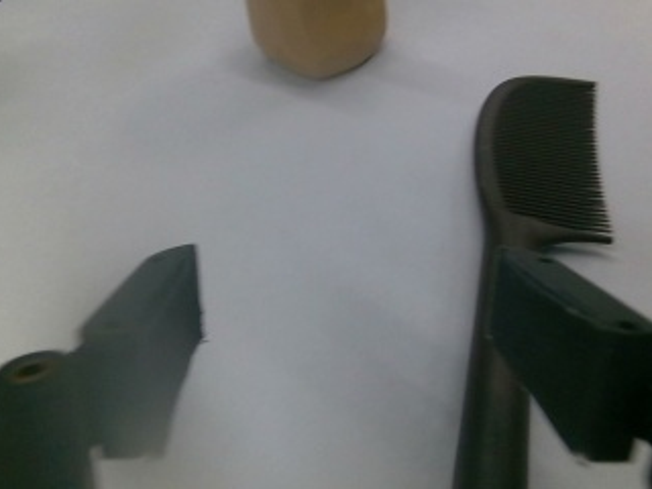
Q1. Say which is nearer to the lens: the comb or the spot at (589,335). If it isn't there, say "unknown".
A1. The spot at (589,335).

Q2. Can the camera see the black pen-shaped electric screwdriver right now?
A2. No.

